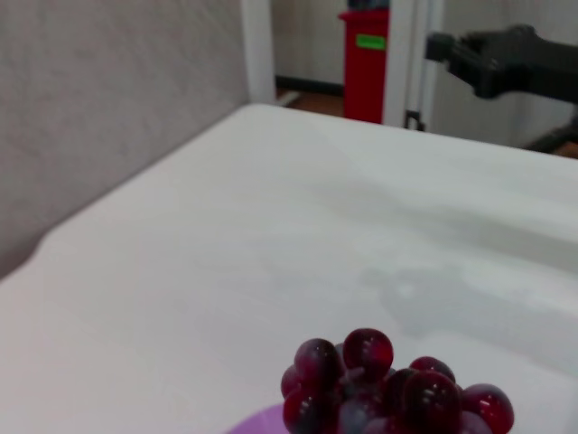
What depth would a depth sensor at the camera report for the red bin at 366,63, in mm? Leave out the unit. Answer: 1449
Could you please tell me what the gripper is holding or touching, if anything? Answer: No gripper fingers can be seen holding or touching anything in this view.
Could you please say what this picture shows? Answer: The picture shows a bunch of dark red grapes on a purple object at the near edge of a white table.
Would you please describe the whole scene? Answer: A mostly empty white tabletop fills much of the view, with a cluster of dark red grapes and part of a purple item at the bottom. A grey surface runs along the left side, and a black piece of equipment reaches in from the upper right. In the blurry background, there is a red container with a green label between white posts.
